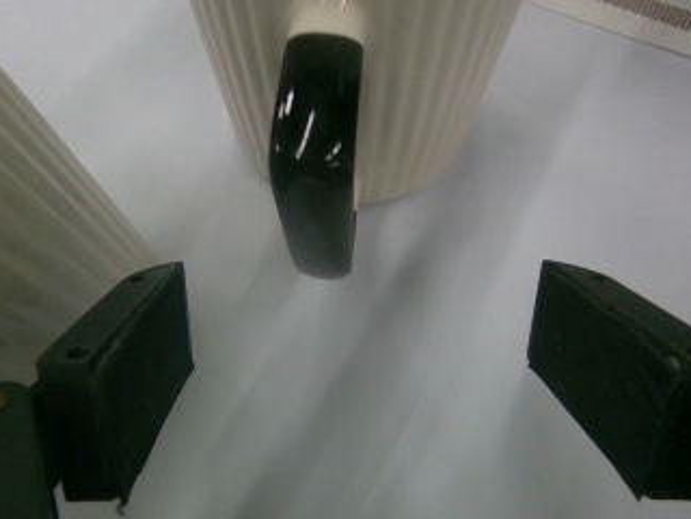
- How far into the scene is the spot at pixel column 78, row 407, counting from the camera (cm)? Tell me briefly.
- That's 6.0 cm.
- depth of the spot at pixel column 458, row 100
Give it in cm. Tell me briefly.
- I'd estimate 12.8 cm.
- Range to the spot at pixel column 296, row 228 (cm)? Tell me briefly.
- Approximately 9.1 cm.
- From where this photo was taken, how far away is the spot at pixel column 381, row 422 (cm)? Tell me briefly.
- It's 13.3 cm away.
